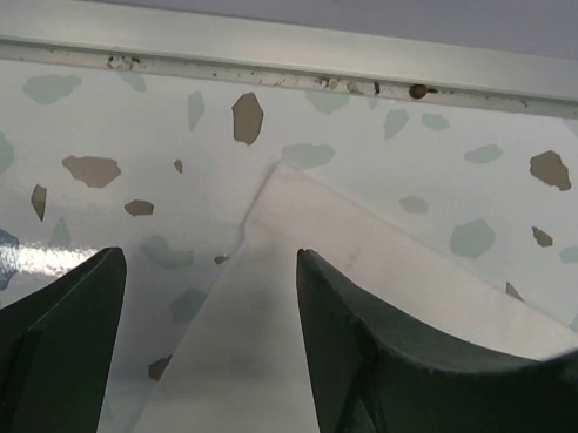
tool tip to the white fabric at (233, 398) ... 6cm
